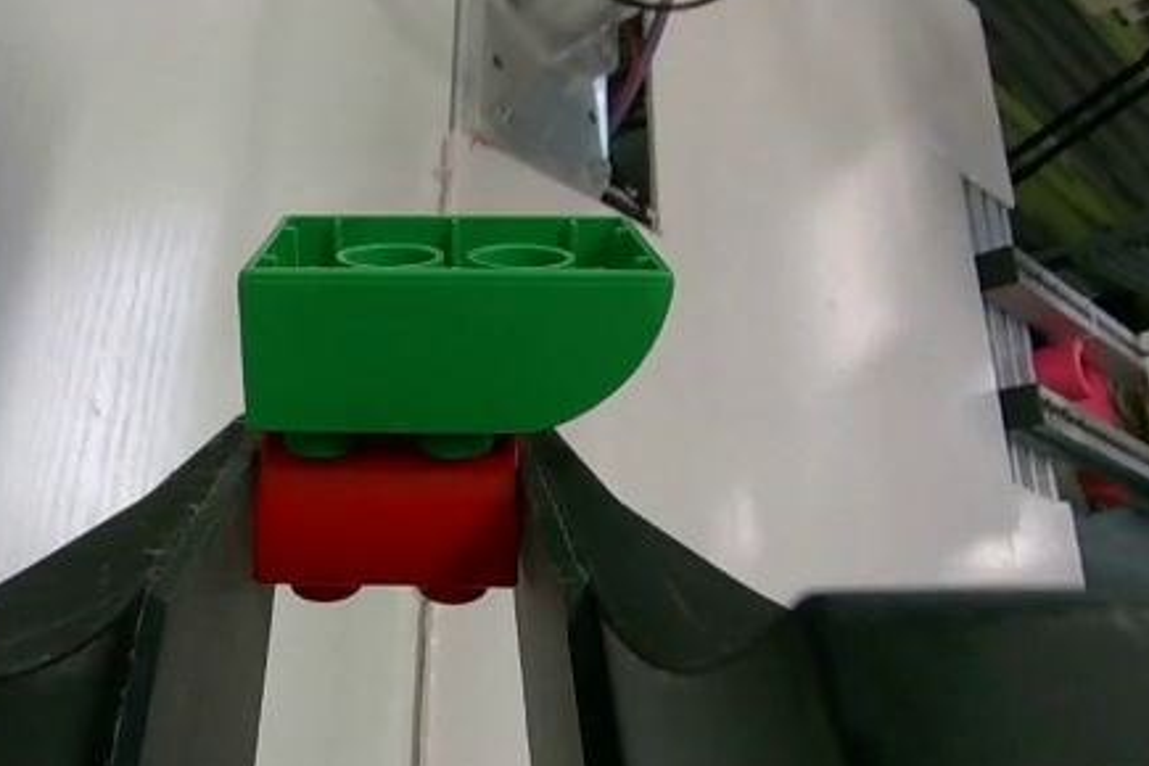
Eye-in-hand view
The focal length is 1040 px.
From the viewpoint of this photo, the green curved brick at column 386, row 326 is 4.5 inches away.
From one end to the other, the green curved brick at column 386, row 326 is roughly 1.8 inches.
